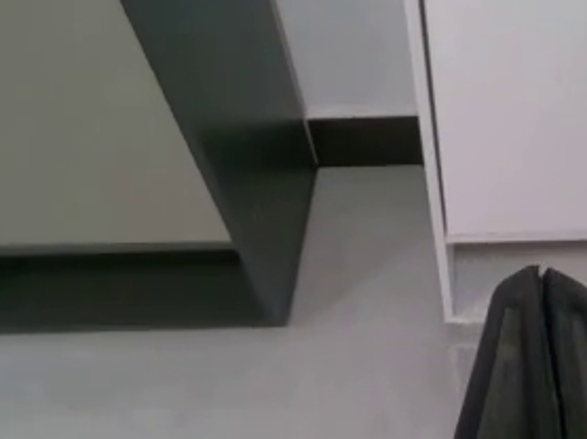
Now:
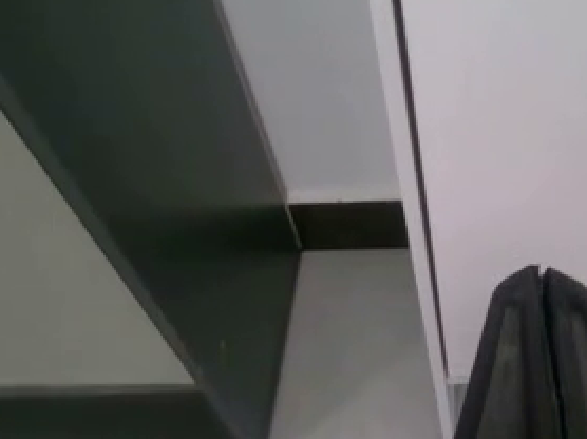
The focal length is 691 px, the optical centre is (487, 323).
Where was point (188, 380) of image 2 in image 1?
[227, 240]
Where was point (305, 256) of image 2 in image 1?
[320, 172]
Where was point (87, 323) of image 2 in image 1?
[147, 177]
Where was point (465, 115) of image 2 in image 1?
out of view
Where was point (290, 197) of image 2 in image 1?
[308, 112]
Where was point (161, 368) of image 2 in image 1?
[205, 226]
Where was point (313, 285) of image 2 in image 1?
[328, 196]
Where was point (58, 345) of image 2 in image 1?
[120, 199]
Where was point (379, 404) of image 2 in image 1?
[387, 288]
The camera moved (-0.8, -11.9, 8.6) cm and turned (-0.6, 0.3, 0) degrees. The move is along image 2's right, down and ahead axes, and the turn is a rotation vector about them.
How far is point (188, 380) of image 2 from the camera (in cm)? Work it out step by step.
Match in image 1: (227, 240)
Lens distortion: small
Without the rotation = (227, 240) rotated by (0.6, -0.3, 0) degrees = (223, 232)
Parallax in y = 232 - 380 = -148 px
Pixels from centre = 232 - 323 = -91 px
Depth = (focal length × move down - pixels from centre × move ahead) / parallax = (691 × (-11.9) - (-91) × 8.6) / (-148) = (-8222.9 - (-782.6)) / (-148) = -7440.3 / (-148) = 50.3 cm
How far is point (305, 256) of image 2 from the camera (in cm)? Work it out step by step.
Match in image 1: (320, 172)
Lens distortion: small
Without the rotation = (320, 172) rotated by (0.6, -0.3, 0) degrees = (316, 164)
Parallax in y = 164 - 256 = -92 px
Pixels from centre = 164 - 323 = -159 px
Depth = (focal length × move down - pixels from centre × move ahead) / parallax = (691 × (-11.9) - (-159) × 8.6) / (-92) = (-8222.9 - (-1367.4)) / (-92) = -6855.5 / (-92) = 74.5 cm
